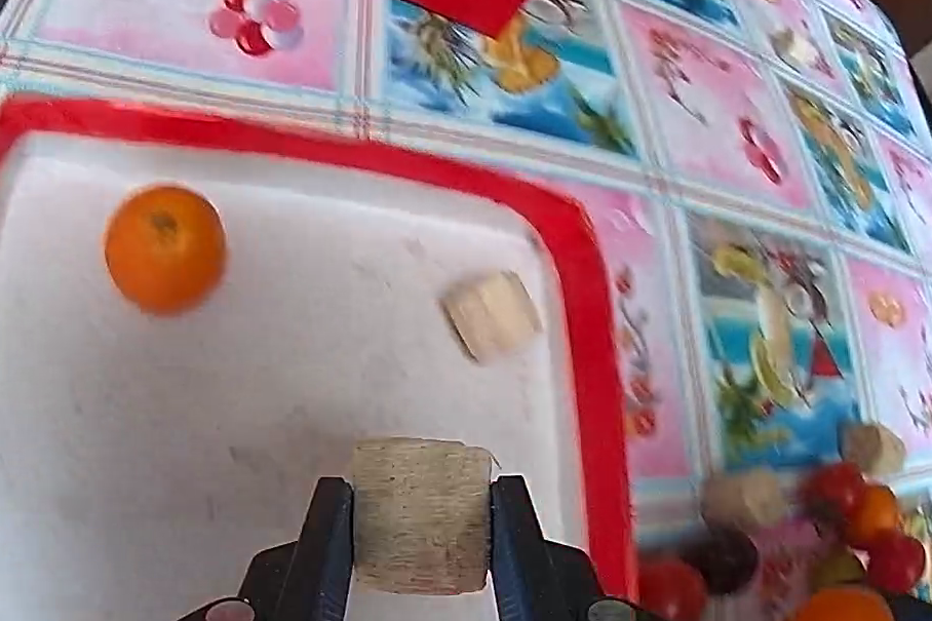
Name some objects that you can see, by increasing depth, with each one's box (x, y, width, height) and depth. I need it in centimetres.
orange fruit: [104, 186, 122, 128]; 15.5 cm
red tomato: [802, 461, 65, 62]; 23.3 cm
orange fruit: [844, 484, 56, 64]; 23.3 cm

